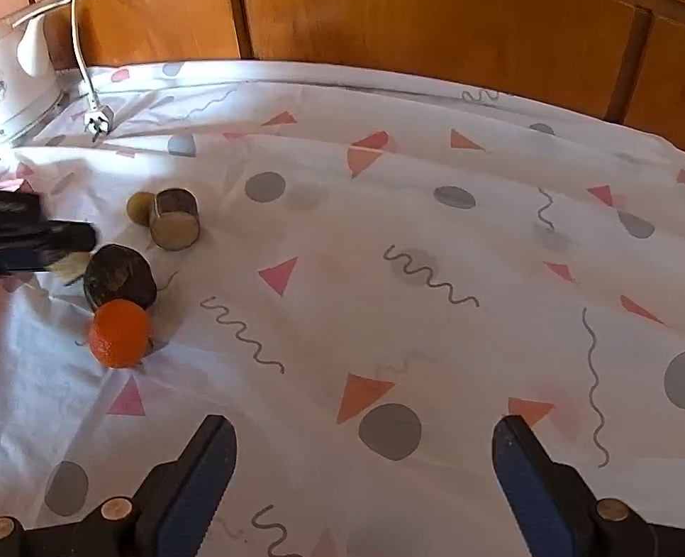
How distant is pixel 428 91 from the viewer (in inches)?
14.83

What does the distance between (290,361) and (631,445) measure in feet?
0.609

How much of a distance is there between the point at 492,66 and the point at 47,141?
507 millimetres

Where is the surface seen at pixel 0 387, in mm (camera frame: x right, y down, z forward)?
(-229, 68, 217)

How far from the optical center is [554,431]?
0.189 m

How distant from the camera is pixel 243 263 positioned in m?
0.278

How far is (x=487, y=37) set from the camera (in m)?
0.333

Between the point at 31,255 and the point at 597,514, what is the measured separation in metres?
0.313

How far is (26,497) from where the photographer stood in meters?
0.173

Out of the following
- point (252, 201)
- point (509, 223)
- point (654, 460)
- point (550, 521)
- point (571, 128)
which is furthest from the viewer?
point (571, 128)

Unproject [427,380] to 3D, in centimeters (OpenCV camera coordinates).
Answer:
(4.4, 5.3, 21.8)

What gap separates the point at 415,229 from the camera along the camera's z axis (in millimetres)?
285

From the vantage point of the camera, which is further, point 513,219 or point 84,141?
point 84,141

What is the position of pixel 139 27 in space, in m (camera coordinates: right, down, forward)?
(-0.255, -0.314, 0.434)

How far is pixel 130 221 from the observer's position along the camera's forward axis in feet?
1.019

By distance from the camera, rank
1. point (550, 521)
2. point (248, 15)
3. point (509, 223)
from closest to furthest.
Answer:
point (550, 521), point (509, 223), point (248, 15)

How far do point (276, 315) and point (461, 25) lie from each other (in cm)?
30.1

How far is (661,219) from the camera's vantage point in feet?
0.925

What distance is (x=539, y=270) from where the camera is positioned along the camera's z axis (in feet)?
0.832

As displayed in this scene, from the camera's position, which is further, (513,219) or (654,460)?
(513,219)

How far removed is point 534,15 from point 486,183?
17.5 centimetres

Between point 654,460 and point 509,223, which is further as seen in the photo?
point 509,223

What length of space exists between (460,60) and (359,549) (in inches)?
15.38
